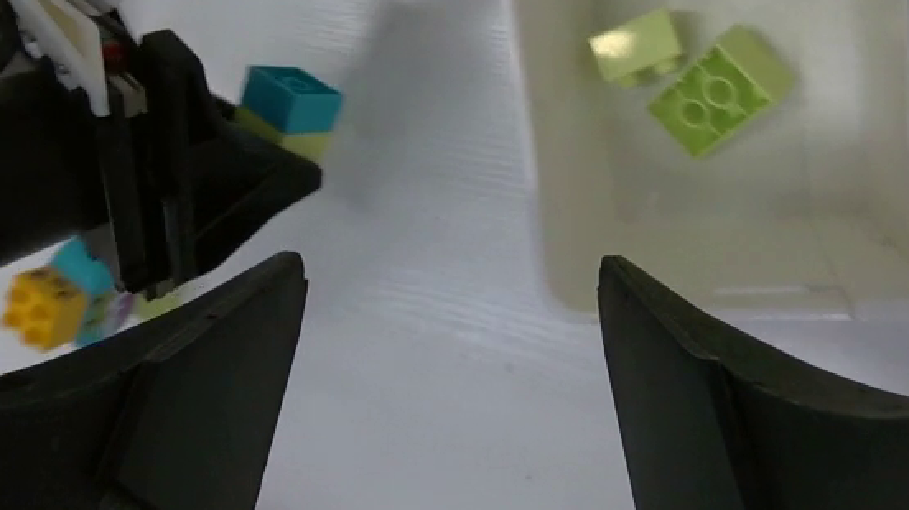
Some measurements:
If a zoomed-in crop is centered on the cyan lego @ (289, 99) and I want it on the yellow lego @ (48, 303) instead, which way do I slide the crop, right or left?
=> left
To wedge a folded napkin into the gap between the cyan lego @ (289, 99) and the yellow lego @ (48, 303), which side of the cyan lego @ (289, 99) should it go against, from the camera's view: right or left?
=> left
If the gripper ignored the item closer to the image's top edge, which of the cyan lego @ (289, 99) or the yellow lego @ (48, 303) would it pick?
=> the yellow lego
